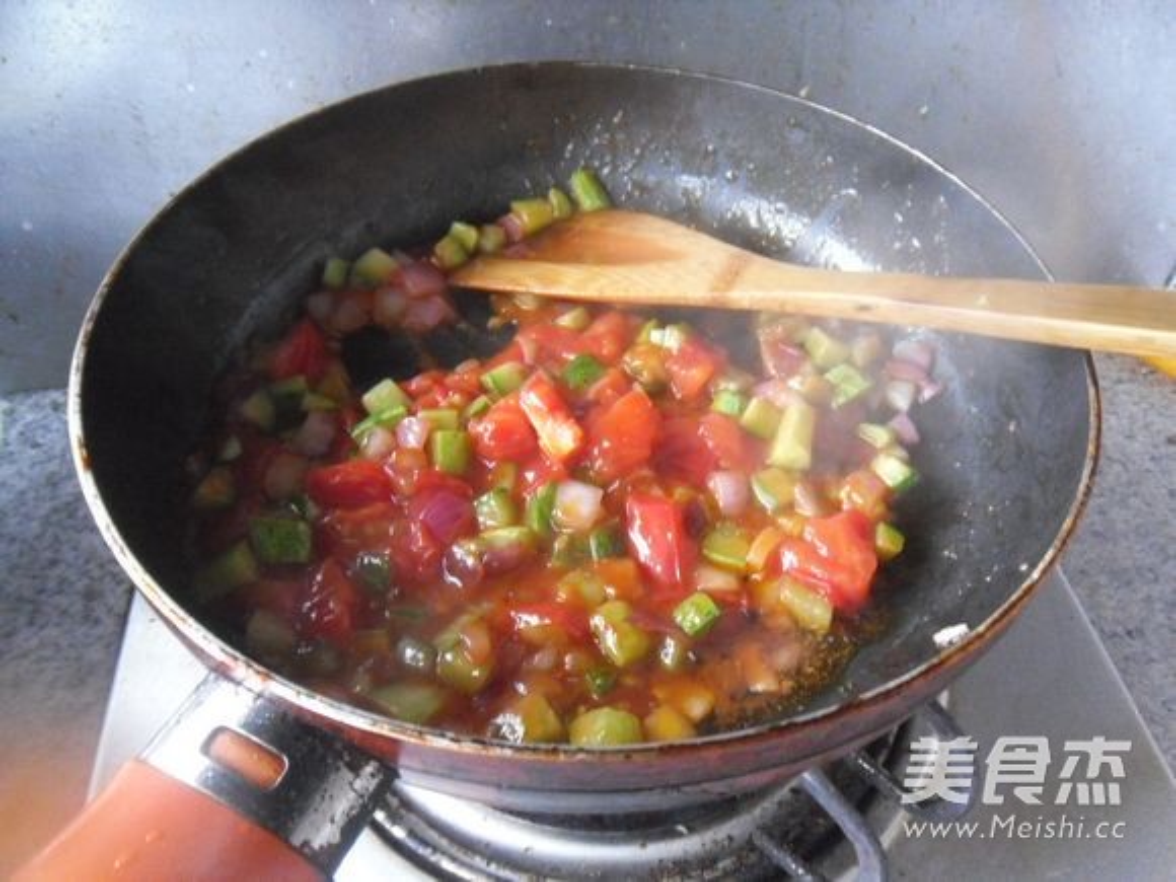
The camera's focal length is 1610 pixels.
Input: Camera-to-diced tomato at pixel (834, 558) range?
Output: About 49.4 cm.
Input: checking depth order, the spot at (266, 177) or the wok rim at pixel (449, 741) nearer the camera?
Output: Going with the wok rim at pixel (449, 741).
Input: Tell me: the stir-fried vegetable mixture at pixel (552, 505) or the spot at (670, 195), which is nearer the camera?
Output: The stir-fried vegetable mixture at pixel (552, 505), I think.
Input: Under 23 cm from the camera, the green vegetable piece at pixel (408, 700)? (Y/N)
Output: N
